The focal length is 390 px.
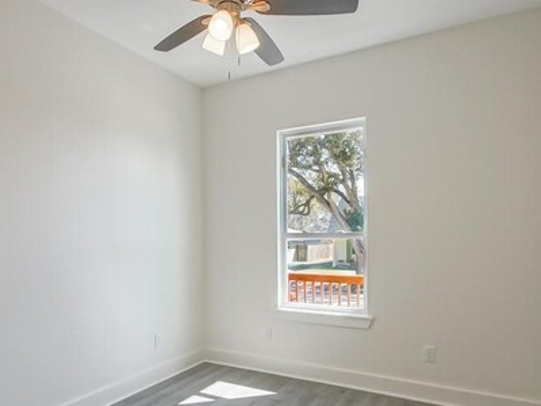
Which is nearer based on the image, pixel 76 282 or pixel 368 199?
pixel 76 282

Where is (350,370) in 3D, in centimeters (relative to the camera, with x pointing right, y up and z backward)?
(67, -141, -321)

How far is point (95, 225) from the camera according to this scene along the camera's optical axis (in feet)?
9.42

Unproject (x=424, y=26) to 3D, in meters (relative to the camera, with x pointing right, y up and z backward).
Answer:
(1.12, 1.29, -3.05)

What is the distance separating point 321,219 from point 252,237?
0.69m

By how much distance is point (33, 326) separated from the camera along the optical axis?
2375 millimetres

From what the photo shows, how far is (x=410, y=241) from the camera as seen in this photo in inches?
122

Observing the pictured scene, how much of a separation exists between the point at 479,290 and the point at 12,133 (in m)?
3.30

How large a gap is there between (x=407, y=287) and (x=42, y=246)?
2.66 meters

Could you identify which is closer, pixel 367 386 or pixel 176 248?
pixel 367 386

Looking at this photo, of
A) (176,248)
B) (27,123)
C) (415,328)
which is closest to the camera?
(27,123)

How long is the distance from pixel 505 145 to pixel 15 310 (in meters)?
3.41

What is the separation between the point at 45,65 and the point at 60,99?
222 mm

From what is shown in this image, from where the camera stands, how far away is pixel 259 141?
3827mm

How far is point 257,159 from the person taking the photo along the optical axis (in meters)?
3.82

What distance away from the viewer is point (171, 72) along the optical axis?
374 centimetres

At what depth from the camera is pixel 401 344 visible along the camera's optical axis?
10.0 ft

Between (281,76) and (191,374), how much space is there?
2.90 m

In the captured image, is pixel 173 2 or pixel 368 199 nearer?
pixel 173 2

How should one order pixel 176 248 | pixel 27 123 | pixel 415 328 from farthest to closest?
pixel 176 248 → pixel 415 328 → pixel 27 123

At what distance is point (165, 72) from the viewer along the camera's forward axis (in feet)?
12.1

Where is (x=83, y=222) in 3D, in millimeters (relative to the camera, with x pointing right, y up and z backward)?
(-1366, -147, -2774)

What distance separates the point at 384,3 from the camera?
2.74 meters
